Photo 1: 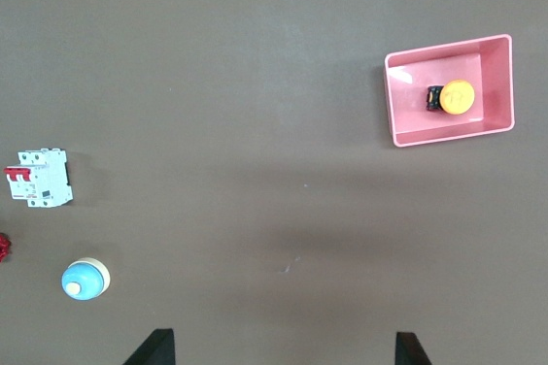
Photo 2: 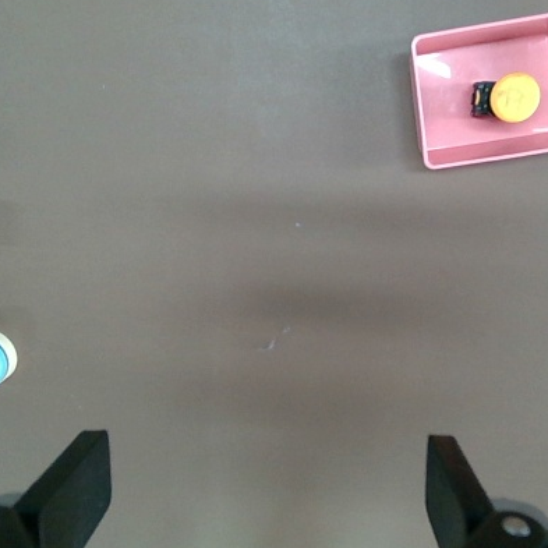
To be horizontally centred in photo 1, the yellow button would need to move left.
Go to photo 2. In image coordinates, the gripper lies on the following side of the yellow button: left.
